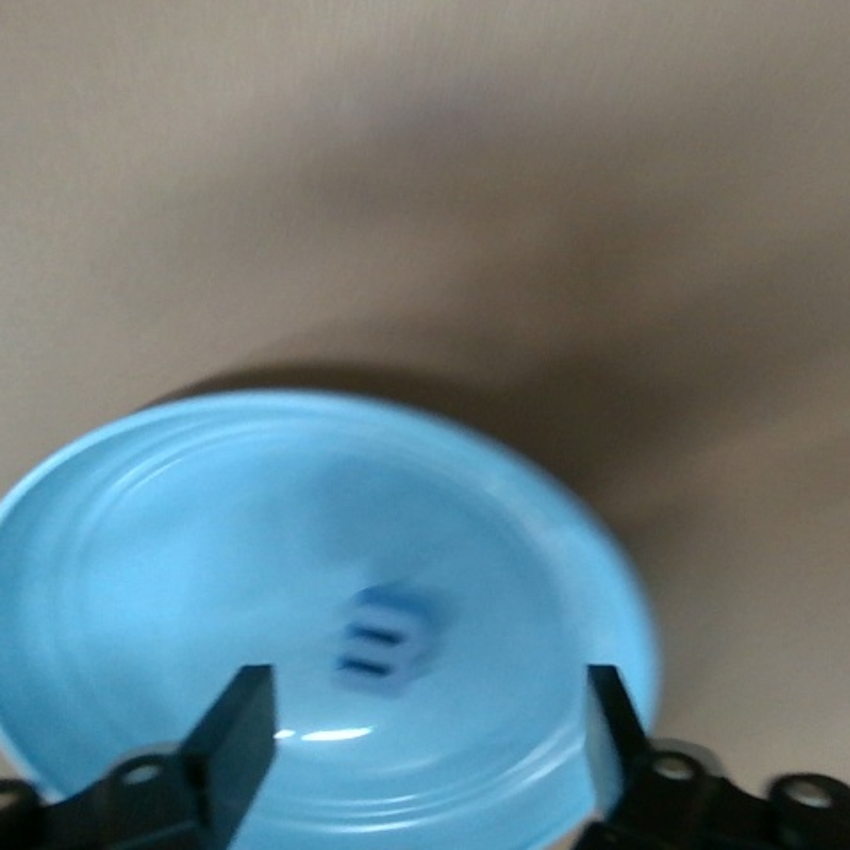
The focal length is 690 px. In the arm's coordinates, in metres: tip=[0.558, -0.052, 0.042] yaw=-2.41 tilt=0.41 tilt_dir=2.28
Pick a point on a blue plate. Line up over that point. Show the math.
Blue plate: pixel (114, 583)
Going straight down, the gripper lands at: (438, 576)
Error right in the image ≈ -0.097 m
Error up in the image ≈ -0.002 m
Image right, in the arm's axes = (cos(yaw), sin(yaw)) = (cos(-2.41), sin(-2.41)) = (-0.744, -0.668)
Image up, in the arm's axes = (-sin(yaw), cos(yaw)) = (0.668, -0.744)
Move = error right × image right + error up × image up = -0.097 × (-0.744, -0.668) + (-0.002) × (0.668, -0.744) = (0.071, 0.066) m
New position = tip + move = (0.558, -0.052) + (0.071, 0.066) = (0.629, 0.014) m
Length of the move = √(0.071² + 0.066²) = 0.097 m
Lined up already (within 0.02 m)? 0.097 ≥ 0.02, so no
